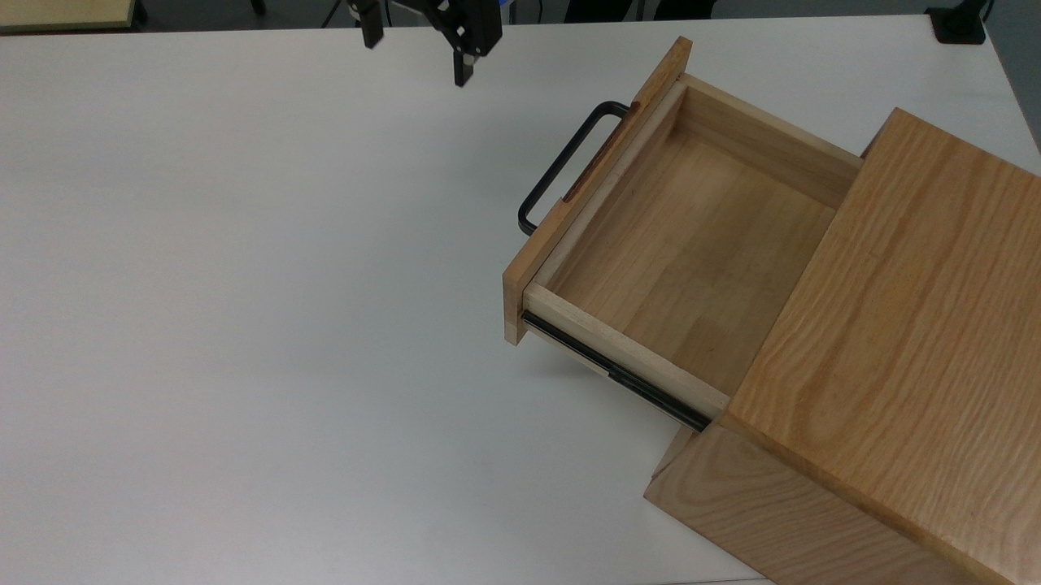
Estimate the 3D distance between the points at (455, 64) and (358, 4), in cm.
9.5
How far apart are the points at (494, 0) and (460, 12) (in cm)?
3.6
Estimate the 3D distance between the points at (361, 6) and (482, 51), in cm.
11.8
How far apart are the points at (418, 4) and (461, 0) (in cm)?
3.8
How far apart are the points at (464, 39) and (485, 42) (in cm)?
2.2
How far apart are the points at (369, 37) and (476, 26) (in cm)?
12.6
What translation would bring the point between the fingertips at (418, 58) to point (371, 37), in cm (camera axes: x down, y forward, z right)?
-1.7, -0.3, -4.1
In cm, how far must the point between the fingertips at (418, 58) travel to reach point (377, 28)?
4.5
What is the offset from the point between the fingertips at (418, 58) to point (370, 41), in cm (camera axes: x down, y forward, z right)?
-1.5, -0.1, -4.2
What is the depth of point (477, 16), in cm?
55.5
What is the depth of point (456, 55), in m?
0.601
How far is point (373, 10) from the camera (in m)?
0.625
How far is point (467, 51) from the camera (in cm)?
59.7
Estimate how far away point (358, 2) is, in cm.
60.7
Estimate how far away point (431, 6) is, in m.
0.563
